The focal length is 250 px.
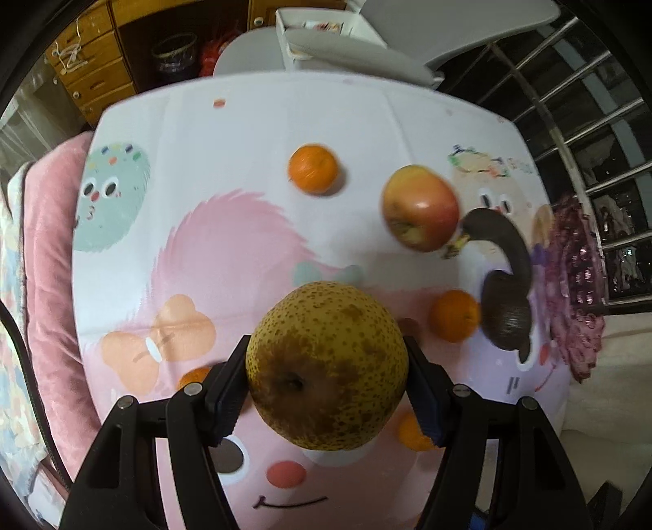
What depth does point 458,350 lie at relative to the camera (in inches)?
8.35

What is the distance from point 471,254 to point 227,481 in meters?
0.320

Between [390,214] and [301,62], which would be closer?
[390,214]

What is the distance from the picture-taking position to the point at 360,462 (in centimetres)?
17.7

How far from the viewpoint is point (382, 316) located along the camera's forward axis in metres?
0.088

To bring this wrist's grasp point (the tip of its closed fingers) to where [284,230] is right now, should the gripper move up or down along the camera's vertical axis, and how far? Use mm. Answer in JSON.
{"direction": "up", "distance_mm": 70}

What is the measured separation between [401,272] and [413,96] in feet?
0.791

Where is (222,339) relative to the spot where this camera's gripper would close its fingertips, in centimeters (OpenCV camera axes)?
(-7.4, 1.1, 3.9)

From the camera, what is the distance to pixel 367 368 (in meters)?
0.074

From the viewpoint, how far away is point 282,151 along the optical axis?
0.199 metres

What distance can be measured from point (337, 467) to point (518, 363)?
0.810 ft

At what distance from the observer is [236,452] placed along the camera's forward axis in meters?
0.157

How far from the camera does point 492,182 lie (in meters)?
0.260

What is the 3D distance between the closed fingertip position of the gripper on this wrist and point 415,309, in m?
0.109

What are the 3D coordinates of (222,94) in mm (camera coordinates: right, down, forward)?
(-106, -188, 193)

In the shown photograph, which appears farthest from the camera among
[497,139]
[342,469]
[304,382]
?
[497,139]

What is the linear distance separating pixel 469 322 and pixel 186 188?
0.841ft

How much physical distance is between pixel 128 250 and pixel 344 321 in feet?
0.616

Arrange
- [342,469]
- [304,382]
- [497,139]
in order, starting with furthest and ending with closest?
[497,139] > [342,469] > [304,382]

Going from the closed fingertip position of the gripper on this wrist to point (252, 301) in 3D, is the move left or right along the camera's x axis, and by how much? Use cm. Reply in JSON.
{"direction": "left", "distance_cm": 5.2}

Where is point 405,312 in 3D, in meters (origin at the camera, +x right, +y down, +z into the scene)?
(0.069, 0.031, 0.204)

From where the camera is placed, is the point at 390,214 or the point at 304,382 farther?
the point at 390,214

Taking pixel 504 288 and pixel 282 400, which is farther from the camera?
pixel 504 288

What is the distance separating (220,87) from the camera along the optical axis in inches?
7.64

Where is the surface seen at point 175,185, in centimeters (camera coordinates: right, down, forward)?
(-12.6, -7.7, 17.4)

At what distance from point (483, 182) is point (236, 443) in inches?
15.01

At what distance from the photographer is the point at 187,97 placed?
18.4 centimetres
